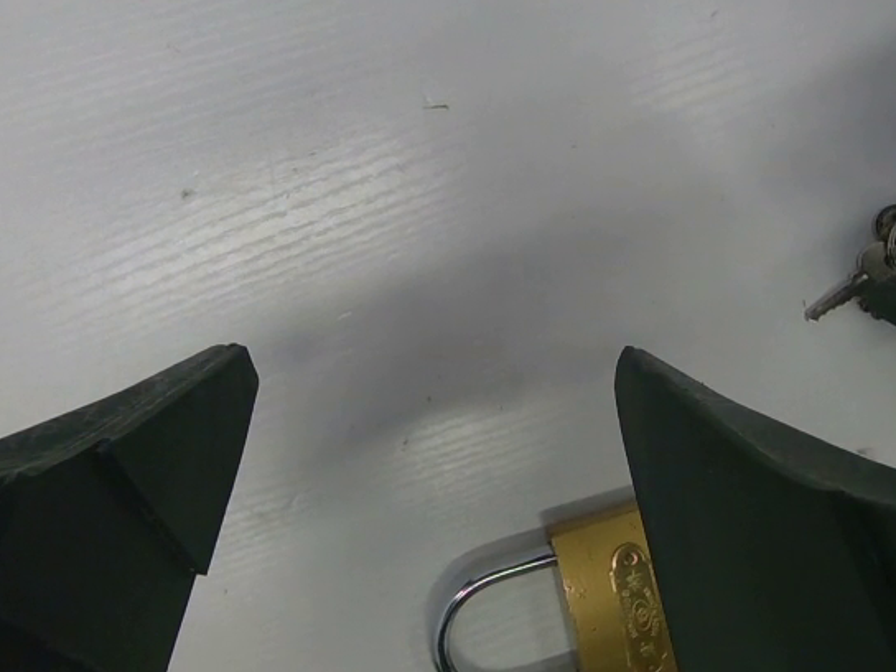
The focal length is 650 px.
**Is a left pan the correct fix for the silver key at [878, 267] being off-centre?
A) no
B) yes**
A)

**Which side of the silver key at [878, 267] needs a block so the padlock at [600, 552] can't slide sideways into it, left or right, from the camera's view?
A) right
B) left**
B)

